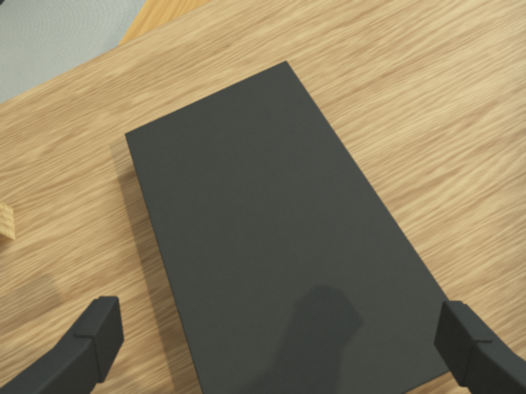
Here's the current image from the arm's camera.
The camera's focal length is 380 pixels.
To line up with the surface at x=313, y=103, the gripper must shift right.
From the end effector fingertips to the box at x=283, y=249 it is 0.06 metres.
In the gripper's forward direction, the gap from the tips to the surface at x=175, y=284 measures 0.06 metres.
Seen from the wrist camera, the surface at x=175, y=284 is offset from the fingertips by 0.05 metres left.
